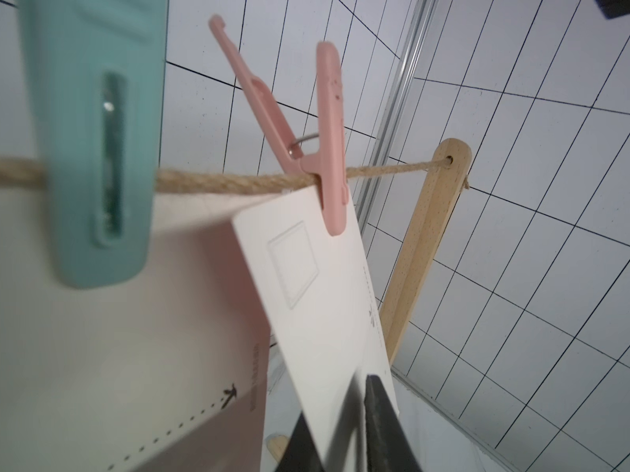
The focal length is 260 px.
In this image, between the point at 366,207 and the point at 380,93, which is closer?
the point at 380,93

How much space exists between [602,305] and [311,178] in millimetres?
559

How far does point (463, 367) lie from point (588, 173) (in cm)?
40.8

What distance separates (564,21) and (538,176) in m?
0.223

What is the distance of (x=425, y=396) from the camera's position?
1.944 feet

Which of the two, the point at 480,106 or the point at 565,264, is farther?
the point at 480,106

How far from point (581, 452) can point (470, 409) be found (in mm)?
179

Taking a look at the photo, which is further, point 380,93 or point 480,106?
point 380,93

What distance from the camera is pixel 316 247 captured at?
0.078m

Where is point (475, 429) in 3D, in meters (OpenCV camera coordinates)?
(0.345, 0.391, 0.538)

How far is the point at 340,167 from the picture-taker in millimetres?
86

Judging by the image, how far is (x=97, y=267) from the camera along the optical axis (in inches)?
2.26

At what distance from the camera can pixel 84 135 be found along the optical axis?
1.96 inches

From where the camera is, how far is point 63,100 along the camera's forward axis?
4.7cm

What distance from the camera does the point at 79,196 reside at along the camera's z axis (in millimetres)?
52

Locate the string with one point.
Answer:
[236, 183]

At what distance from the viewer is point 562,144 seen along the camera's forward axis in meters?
0.392

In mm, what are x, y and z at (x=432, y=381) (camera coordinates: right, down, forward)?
(273, 317, 592)

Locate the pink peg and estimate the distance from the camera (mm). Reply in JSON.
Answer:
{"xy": [331, 164], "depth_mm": 83}
